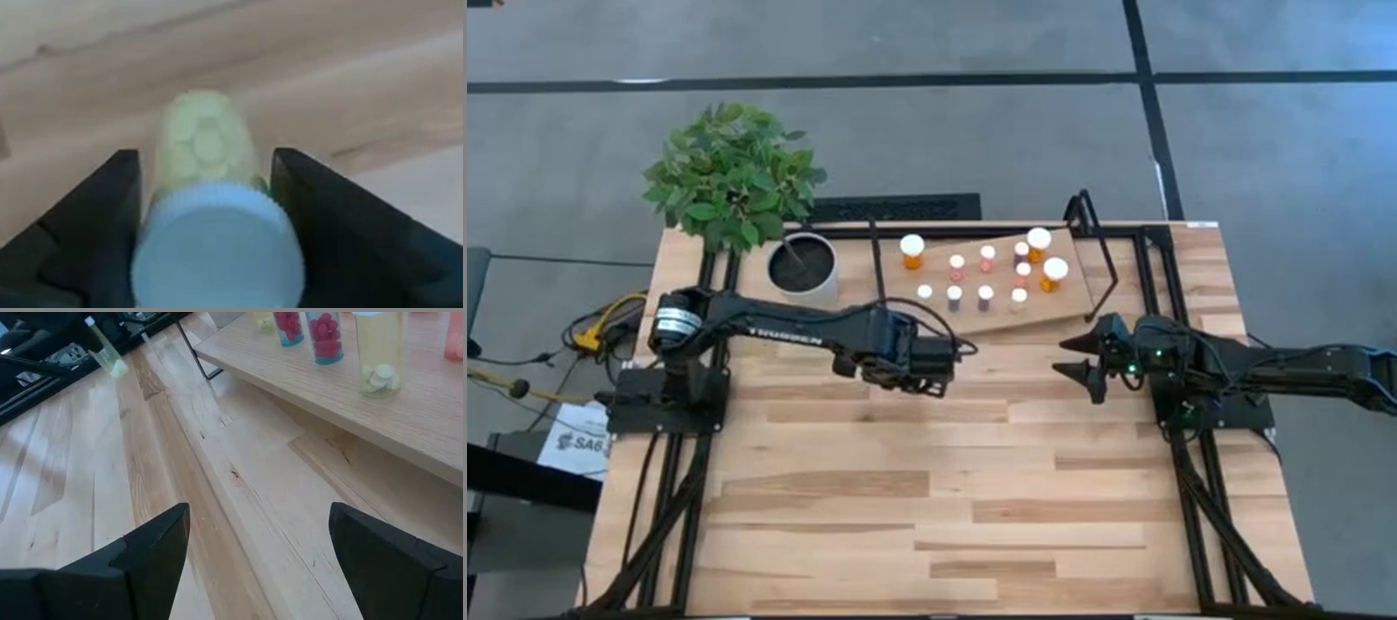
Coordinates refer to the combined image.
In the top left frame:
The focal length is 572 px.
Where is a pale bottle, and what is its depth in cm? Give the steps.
Pixel: (212, 231)
Edge pixels: (145, 218), (287, 218)
Size in pixels = 287 - 145 = 142 px
Physical size ~ 2.1 cm
Distance = focal length * physical size / size in pixels = 572 * 2.1 / 142 = 8.5 cm
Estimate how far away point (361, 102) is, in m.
0.22
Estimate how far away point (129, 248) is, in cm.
8.4
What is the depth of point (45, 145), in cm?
21.7
